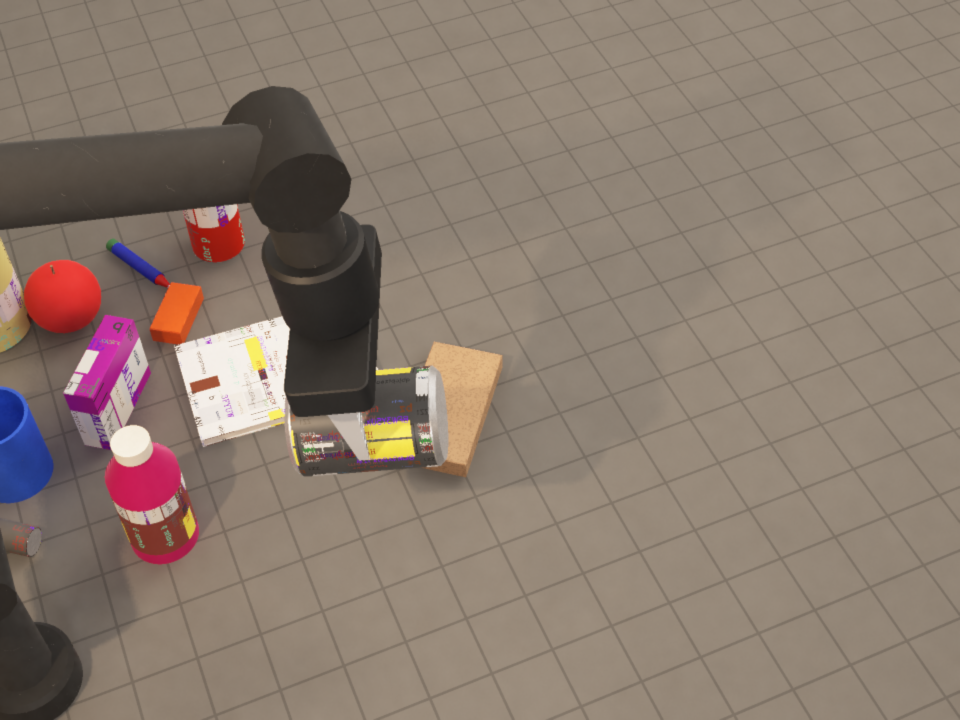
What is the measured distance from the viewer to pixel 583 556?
3.663ft

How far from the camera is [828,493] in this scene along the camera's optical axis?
1153mm

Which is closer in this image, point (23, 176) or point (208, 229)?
point (23, 176)

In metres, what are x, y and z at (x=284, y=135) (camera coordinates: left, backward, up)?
(0.110, -0.747, 0.127)

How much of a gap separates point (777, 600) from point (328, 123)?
724 millimetres

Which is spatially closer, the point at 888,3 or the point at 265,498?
the point at 265,498

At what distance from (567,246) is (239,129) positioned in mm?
635

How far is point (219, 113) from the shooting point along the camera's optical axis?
1479 mm

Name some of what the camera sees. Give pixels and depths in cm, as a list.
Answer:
- can (388, 428): 94.0 cm
- bottle (150, 497): 104.3 cm

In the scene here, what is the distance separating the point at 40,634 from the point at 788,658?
582mm

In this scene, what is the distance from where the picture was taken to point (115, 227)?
1.37 m

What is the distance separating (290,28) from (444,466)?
0.67m

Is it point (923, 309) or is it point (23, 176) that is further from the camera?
point (923, 309)

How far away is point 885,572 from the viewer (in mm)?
1104

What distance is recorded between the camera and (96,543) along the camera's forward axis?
1.13 metres

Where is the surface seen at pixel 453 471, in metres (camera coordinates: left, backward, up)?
(0.023, -1.165, -0.098)

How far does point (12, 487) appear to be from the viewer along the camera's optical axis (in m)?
1.14

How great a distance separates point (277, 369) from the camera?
1234 millimetres
